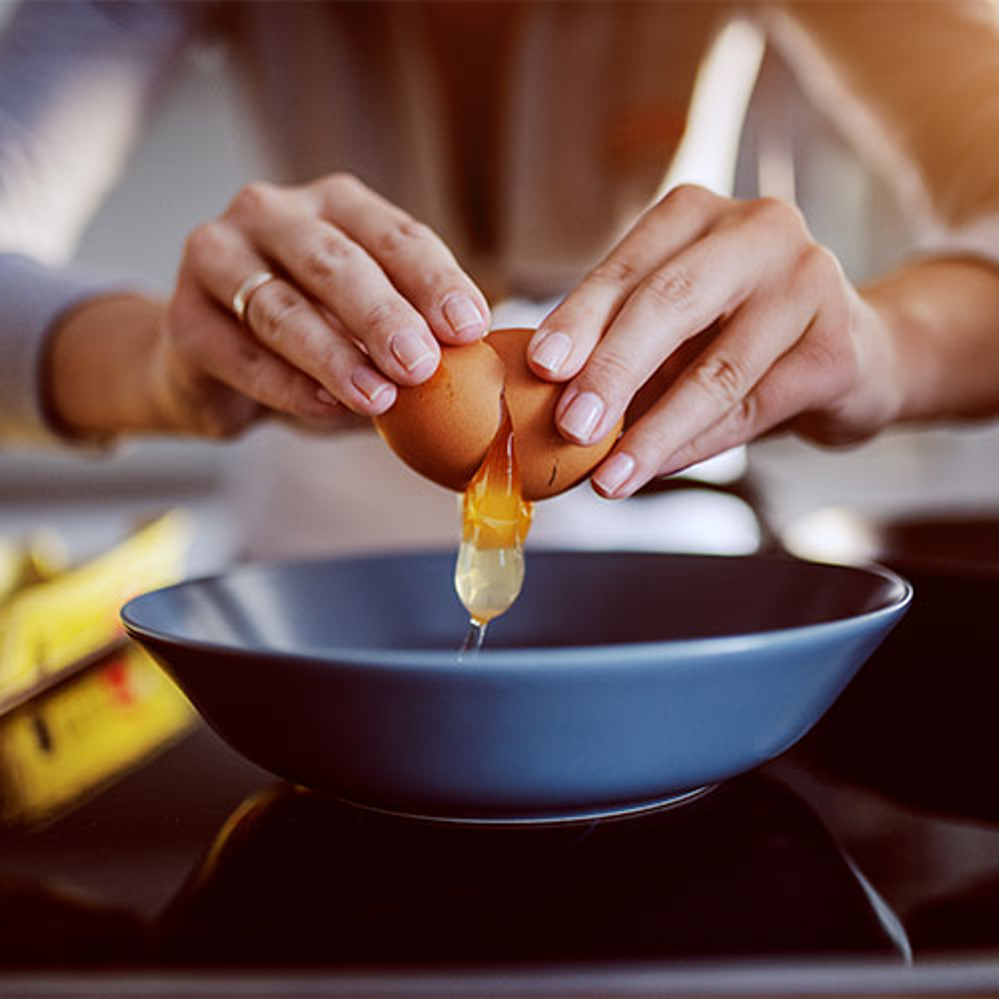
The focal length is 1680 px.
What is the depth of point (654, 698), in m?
0.420
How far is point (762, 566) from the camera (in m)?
0.567
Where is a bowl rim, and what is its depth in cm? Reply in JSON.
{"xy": [528, 656], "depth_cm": 40.8}
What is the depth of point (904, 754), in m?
0.511
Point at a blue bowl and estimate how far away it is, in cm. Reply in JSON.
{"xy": [536, 684], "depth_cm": 41.0}
